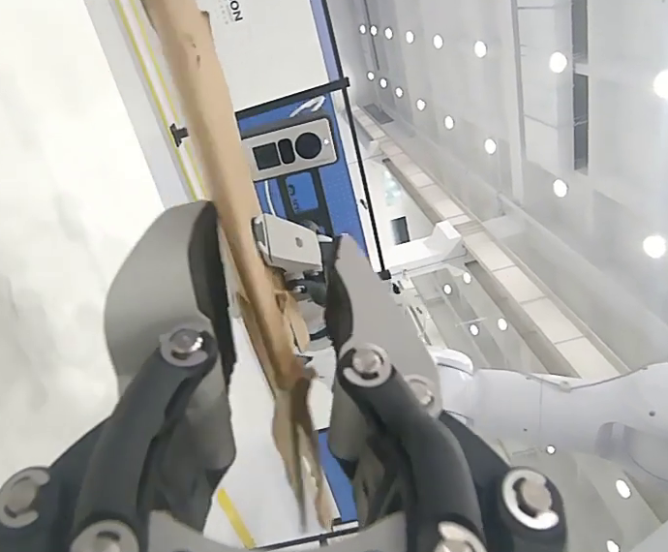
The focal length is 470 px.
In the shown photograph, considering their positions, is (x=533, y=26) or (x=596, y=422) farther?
(x=533, y=26)

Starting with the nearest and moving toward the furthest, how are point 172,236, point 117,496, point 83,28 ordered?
point 117,496 → point 172,236 → point 83,28

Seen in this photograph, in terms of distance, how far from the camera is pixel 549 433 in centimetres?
58.7

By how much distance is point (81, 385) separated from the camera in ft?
1.036

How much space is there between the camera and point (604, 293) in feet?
18.578

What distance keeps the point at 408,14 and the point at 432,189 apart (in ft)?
9.188

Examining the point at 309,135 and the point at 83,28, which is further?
the point at 83,28

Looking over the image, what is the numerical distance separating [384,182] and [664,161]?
394.1 cm

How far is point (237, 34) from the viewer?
2.612 meters

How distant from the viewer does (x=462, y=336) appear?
6873mm

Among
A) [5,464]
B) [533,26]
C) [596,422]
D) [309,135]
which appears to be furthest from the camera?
[533,26]

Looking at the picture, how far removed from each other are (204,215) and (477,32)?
23.283 ft

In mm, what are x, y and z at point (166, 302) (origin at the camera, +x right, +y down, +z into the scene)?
(-37, 6, 100)

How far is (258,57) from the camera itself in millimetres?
2690

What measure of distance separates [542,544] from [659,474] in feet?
1.987

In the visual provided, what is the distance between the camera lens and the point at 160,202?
22.54 inches

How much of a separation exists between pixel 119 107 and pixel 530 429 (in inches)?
24.56

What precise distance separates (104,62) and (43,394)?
0.392 metres

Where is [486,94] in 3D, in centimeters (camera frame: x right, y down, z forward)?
(209.3, -248.9, 642.2)

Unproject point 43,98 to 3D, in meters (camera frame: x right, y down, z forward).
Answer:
(-0.233, -0.142, 0.338)

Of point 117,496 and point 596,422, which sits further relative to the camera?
point 596,422

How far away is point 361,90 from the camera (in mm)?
8175

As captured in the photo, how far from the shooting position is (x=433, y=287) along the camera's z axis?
7351mm
